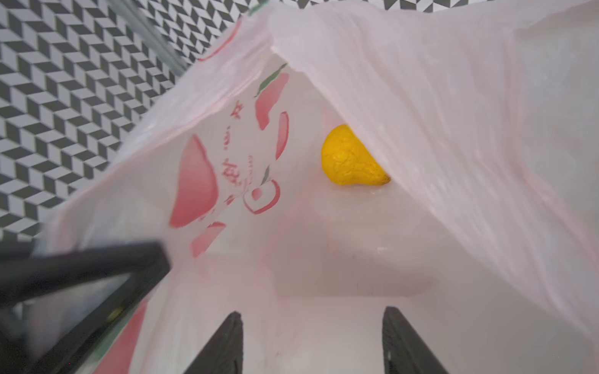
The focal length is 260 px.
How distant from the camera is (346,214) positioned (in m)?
0.298

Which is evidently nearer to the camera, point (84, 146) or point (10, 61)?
point (10, 61)

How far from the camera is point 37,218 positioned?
45.0 cm

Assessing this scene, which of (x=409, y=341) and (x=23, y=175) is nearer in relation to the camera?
(x=409, y=341)

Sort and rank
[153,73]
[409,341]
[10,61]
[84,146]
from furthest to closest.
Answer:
[153,73]
[84,146]
[10,61]
[409,341]

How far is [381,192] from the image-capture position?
29.3 centimetres

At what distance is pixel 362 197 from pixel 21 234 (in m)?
0.582

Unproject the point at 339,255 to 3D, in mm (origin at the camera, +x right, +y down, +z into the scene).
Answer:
(42, 68, 282)

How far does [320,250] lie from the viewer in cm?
29.2

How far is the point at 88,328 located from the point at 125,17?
26.54 inches

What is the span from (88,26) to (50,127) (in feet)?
0.684

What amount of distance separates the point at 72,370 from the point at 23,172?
0.520 m

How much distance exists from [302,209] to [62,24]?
569mm

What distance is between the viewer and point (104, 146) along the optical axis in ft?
1.754

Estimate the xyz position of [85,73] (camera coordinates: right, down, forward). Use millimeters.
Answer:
(-440, -219, 493)

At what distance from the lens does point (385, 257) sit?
0.263 m

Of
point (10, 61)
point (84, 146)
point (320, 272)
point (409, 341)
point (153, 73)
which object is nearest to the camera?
point (409, 341)

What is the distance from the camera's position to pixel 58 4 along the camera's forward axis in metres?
0.441

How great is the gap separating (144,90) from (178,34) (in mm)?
154

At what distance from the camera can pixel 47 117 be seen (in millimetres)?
448

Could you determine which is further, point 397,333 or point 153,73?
point 153,73

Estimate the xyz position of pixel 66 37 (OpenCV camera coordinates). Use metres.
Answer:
(-0.451, -0.271, 0.457)

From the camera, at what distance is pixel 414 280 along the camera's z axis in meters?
0.244
